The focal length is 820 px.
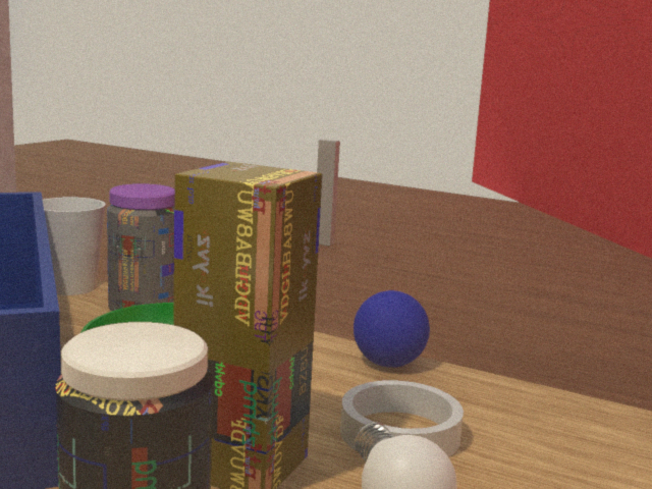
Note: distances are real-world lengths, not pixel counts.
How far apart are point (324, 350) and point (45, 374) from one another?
12.82 inches

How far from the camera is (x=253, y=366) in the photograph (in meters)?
0.51

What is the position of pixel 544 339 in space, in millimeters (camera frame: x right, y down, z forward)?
(726, 316, 2725)

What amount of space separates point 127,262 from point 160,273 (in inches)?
1.35

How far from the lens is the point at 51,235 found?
0.88 m

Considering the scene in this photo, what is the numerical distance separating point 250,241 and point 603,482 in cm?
30.4

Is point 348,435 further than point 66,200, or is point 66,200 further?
point 66,200

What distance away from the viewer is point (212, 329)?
1.691ft

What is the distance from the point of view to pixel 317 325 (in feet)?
8.99

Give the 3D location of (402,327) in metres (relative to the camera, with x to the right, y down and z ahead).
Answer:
(0.067, 0.073, 0.718)

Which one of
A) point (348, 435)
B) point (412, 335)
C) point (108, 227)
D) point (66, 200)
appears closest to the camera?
point (348, 435)

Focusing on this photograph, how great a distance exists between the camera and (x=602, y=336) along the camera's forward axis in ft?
9.14

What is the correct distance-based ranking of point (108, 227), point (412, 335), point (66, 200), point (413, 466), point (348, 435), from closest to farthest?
1. point (413, 466)
2. point (348, 435)
3. point (412, 335)
4. point (108, 227)
5. point (66, 200)

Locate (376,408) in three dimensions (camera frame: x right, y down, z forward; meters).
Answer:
(0.041, 0.131, 0.660)

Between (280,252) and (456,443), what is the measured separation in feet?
0.72

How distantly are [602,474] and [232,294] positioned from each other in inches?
11.74

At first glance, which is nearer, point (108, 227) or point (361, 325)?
point (361, 325)

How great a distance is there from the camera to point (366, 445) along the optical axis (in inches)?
21.20

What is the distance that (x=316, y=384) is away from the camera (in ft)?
2.32

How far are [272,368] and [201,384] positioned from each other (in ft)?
0.29

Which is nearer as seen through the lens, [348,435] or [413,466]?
[413,466]

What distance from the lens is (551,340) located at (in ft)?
8.92

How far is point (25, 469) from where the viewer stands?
521 millimetres
